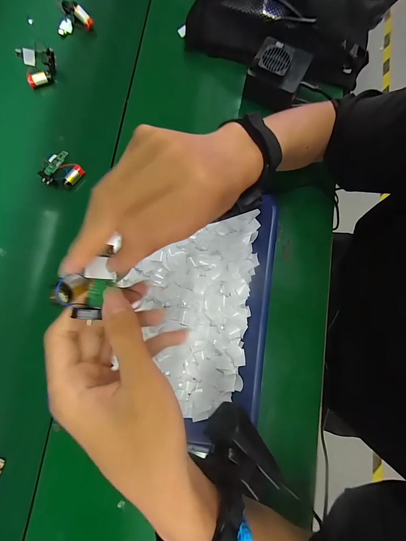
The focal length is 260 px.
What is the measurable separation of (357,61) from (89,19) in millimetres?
449

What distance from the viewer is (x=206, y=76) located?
1.561 ft

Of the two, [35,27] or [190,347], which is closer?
[190,347]

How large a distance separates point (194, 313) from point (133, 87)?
483 mm

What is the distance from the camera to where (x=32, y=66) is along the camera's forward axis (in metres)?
0.41

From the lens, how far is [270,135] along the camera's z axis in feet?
0.71

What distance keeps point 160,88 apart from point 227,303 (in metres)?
0.46

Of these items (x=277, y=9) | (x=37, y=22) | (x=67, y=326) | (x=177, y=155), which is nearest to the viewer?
(x=177, y=155)

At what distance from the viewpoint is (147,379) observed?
0.508ft

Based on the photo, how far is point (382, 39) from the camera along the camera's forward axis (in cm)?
140.0

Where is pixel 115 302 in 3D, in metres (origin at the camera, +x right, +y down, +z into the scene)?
(-0.055, 0.020, 0.162)

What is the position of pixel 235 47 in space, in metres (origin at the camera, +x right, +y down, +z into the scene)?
(0.052, -0.358, 0.413)

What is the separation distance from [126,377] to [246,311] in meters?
0.22

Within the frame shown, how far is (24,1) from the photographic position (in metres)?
0.42

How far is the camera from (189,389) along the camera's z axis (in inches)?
13.35

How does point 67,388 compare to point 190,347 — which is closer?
point 67,388

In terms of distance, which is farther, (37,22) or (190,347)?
(37,22)

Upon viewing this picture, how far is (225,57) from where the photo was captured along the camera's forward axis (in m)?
0.44

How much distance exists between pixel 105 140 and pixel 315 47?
0.45 m

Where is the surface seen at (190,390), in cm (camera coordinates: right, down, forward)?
(-1.6, 15.5, 33.9)

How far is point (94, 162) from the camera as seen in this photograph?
0.63m

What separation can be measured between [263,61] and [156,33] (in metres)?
0.23

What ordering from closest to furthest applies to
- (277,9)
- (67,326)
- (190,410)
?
(67,326)
(190,410)
(277,9)
